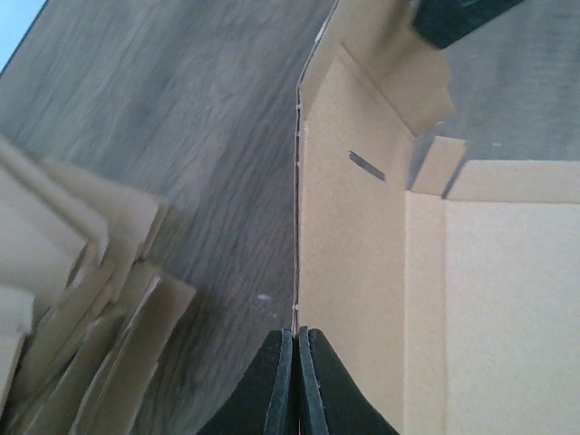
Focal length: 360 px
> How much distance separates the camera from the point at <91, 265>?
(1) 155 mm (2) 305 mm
2
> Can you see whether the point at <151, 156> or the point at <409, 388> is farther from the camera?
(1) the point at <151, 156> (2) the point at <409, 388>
1
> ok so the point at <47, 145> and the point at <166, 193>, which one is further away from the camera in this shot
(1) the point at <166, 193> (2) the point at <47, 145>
2
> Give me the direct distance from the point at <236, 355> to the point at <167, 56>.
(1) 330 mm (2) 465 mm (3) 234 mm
1
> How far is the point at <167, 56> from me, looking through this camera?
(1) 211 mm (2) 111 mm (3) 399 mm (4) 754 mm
3
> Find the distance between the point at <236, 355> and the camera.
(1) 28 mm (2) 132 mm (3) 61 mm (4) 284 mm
4
